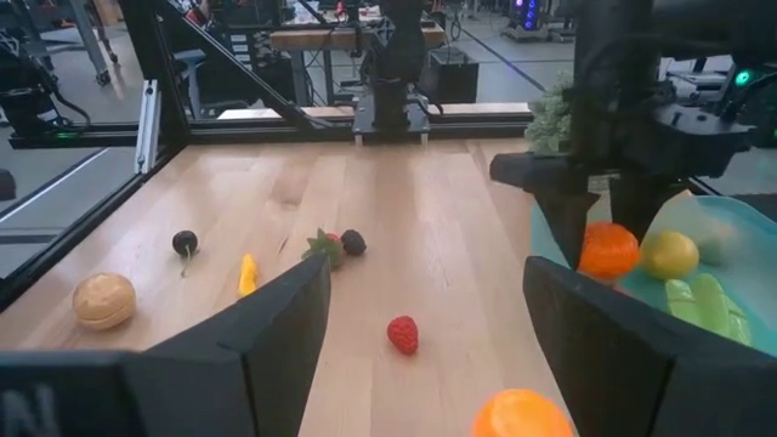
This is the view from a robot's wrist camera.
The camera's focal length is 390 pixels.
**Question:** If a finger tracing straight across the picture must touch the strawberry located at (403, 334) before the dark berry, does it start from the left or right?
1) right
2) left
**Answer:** 1

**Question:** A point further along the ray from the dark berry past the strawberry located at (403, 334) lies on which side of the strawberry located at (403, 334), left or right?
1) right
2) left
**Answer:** 1

